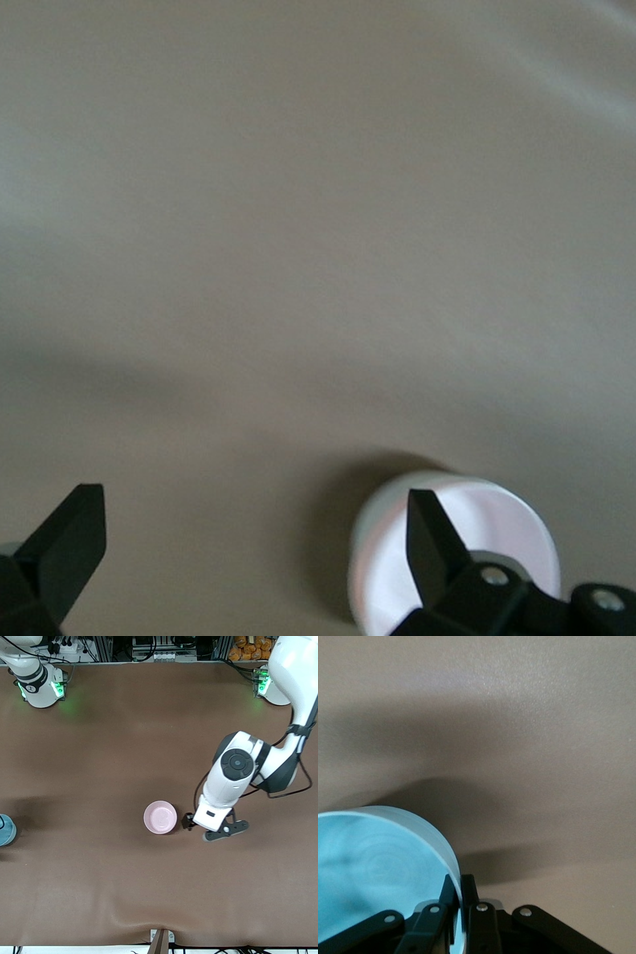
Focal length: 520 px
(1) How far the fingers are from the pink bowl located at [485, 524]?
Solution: 204 mm.
